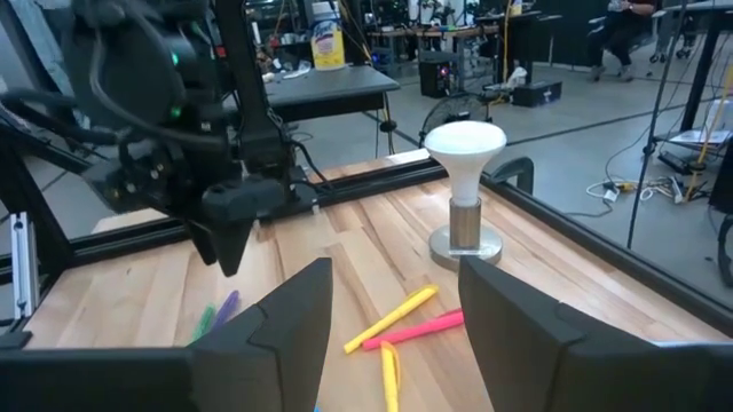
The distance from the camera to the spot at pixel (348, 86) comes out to 96.8 centimetres.
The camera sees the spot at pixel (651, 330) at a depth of 36.4 centimetres.
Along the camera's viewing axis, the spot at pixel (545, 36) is 431.7 centimetres out.
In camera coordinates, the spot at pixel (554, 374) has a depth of 6.3 centimetres.
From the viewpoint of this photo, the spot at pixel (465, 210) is 46.9 centimetres away.
